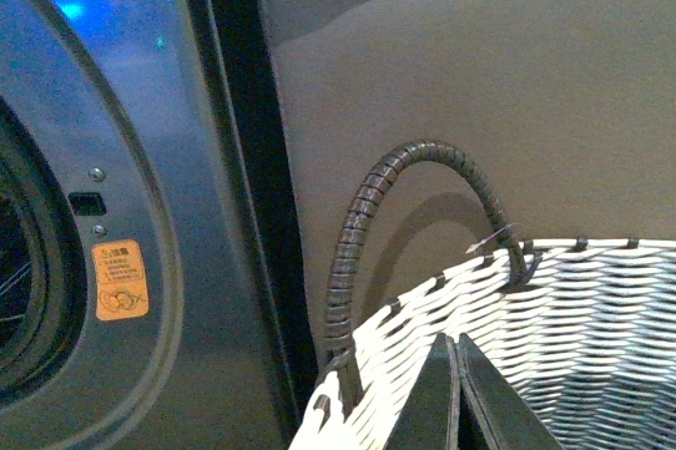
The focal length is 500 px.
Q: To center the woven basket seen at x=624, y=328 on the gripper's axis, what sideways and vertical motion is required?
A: Right 14.5cm; down 15.5cm
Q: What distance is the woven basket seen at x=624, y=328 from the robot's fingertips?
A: Approx. 28.1cm
